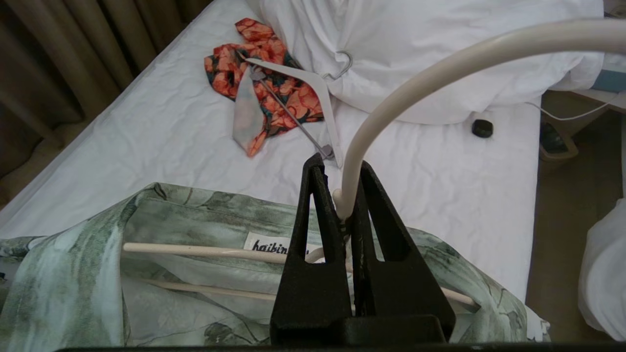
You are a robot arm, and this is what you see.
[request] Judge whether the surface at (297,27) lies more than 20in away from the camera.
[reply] yes
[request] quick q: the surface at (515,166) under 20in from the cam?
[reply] no
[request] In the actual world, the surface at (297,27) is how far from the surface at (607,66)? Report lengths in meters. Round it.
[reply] about 1.09m
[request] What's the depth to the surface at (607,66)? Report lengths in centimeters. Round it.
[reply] about 109cm
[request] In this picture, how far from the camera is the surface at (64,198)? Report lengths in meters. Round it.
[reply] about 0.74m
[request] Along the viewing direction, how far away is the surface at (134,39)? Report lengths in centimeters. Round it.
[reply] about 150cm
